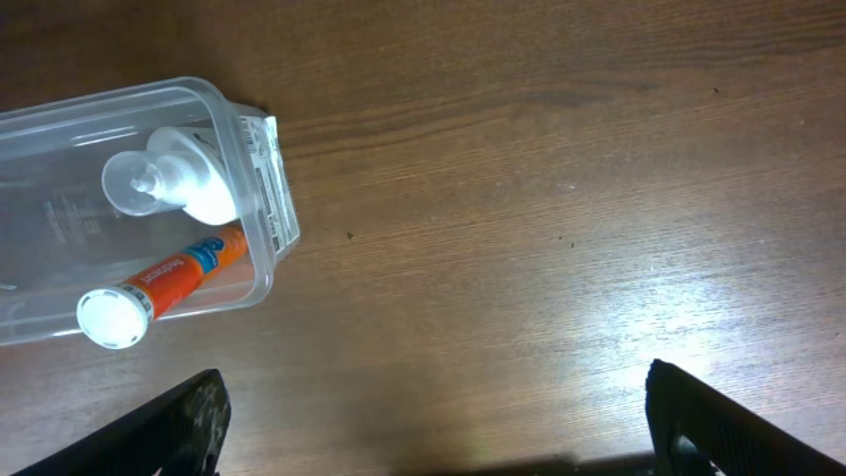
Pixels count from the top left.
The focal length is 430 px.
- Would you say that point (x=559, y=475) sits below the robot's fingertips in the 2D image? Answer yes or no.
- yes
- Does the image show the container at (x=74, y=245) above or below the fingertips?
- above
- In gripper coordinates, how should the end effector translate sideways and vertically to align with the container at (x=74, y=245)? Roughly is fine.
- left 12 inches / down 3 inches
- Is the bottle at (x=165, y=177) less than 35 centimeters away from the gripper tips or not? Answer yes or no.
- yes
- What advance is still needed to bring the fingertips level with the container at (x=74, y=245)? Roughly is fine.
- 10 inches
